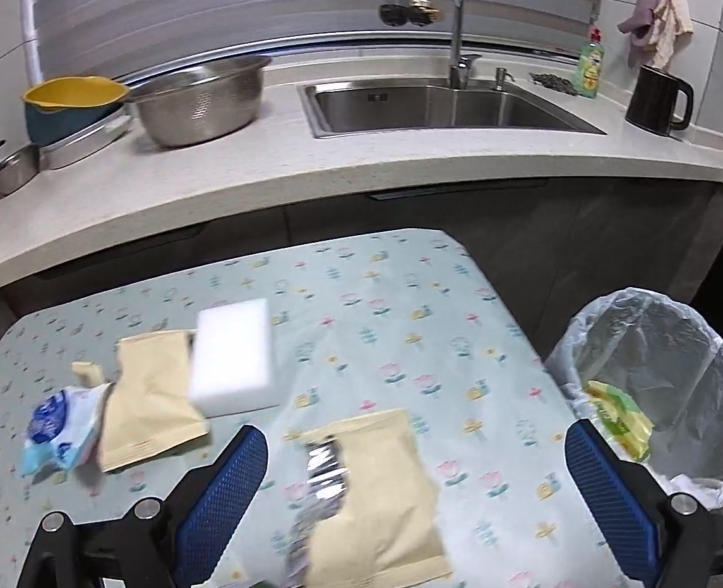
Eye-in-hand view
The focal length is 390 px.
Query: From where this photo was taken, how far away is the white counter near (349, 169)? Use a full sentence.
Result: The white counter near (349, 169) appears at a camera distance of 0.469 meters.
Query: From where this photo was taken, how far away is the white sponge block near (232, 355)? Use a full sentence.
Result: The white sponge block near (232, 355) appears at a camera distance of 0.298 meters.
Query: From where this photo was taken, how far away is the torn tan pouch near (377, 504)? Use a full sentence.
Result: The torn tan pouch near (377, 504) appears at a camera distance of 0.187 meters.
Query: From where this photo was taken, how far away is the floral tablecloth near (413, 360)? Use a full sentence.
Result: The floral tablecloth near (413, 360) appears at a camera distance of 0.323 meters.
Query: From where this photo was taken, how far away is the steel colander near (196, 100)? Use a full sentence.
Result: The steel colander near (196, 100) appears at a camera distance of 0.517 meters.
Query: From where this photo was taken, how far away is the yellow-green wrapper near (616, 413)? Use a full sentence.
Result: The yellow-green wrapper near (616, 413) appears at a camera distance of 0.385 meters.
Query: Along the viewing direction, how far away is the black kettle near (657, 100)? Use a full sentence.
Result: The black kettle near (657, 100) sits 0.647 meters from the camera.
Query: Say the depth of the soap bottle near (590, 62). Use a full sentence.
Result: In camera coordinates, the soap bottle near (590, 62) has a depth of 0.815 meters.
